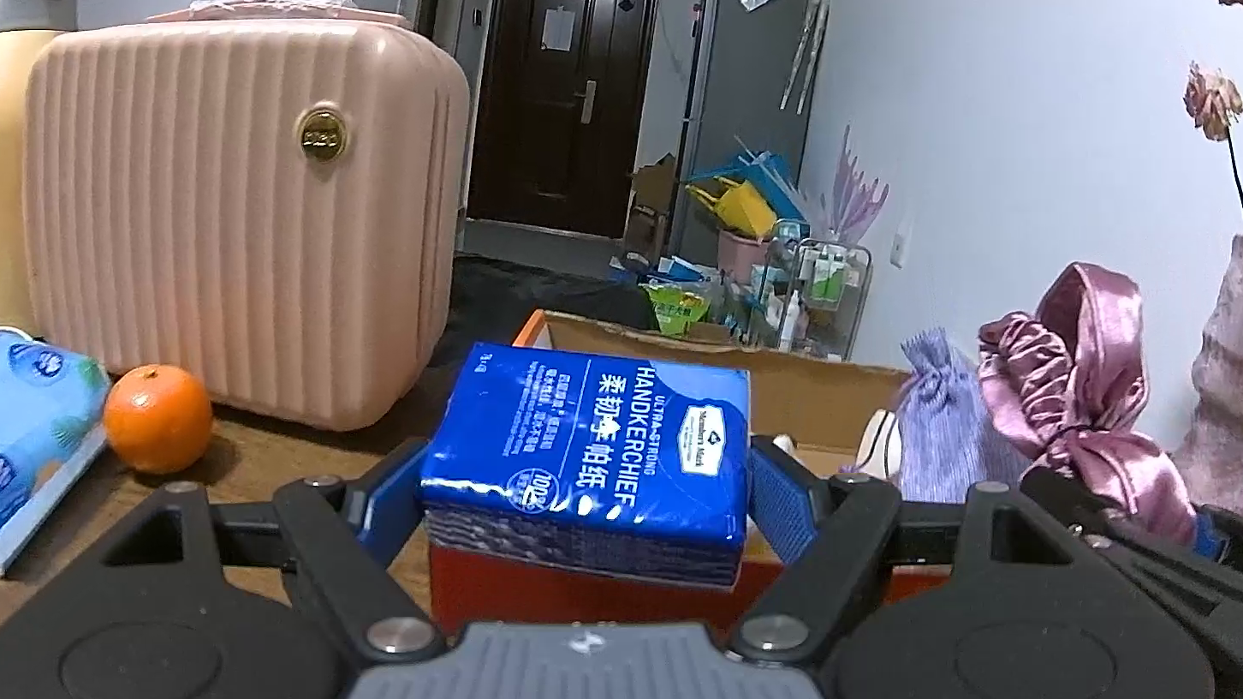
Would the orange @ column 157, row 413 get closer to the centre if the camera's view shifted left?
yes
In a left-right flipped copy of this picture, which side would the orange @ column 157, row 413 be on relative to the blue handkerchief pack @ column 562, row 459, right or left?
right
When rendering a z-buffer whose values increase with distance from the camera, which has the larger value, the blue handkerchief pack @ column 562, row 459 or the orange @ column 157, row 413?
the orange
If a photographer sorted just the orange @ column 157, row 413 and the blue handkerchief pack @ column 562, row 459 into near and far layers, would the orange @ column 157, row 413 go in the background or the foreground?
the background
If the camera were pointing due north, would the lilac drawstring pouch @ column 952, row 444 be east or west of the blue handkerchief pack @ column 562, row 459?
east
